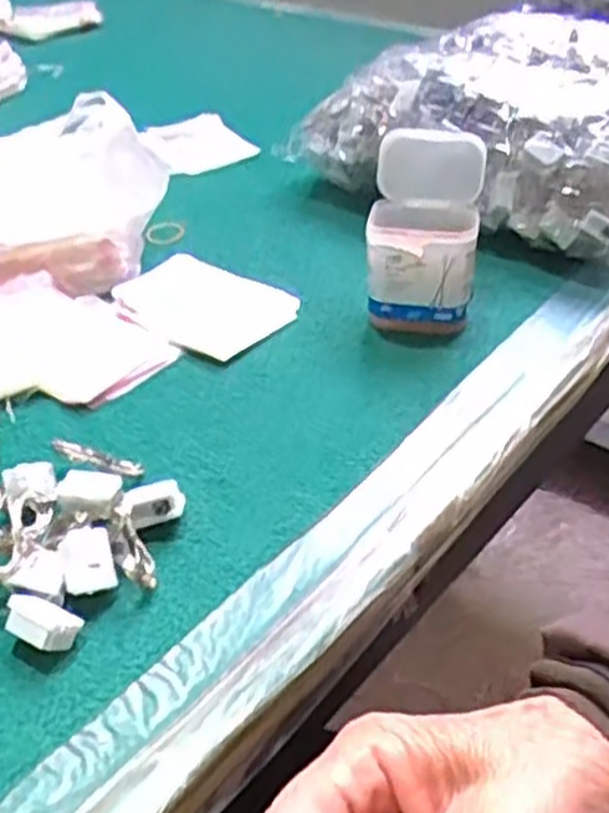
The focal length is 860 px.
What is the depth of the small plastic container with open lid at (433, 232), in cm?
53.3
